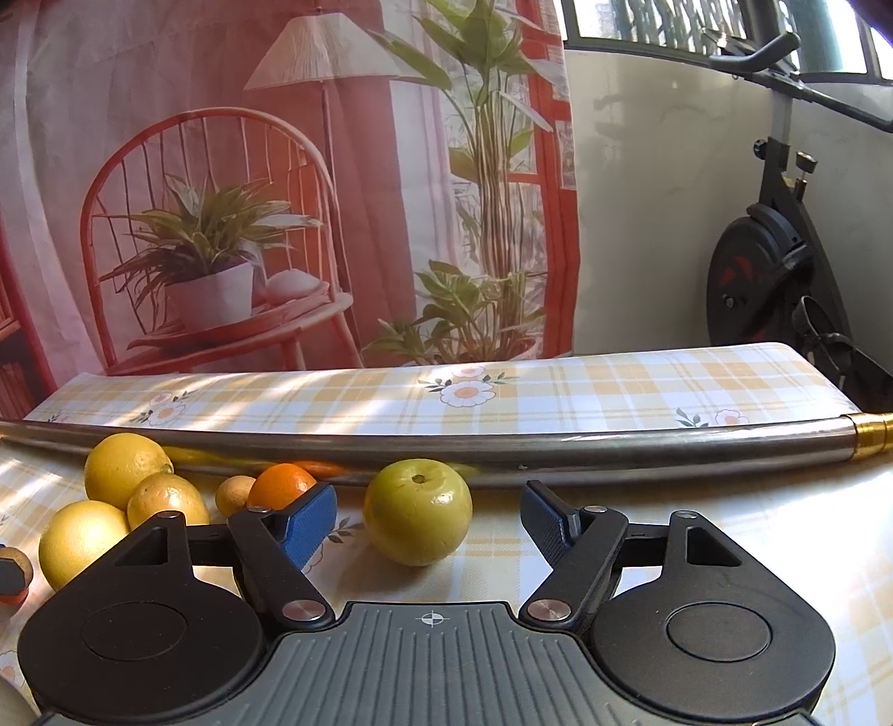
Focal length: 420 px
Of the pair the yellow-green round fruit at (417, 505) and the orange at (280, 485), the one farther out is the orange.
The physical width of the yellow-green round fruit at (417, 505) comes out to 0.044 meters.
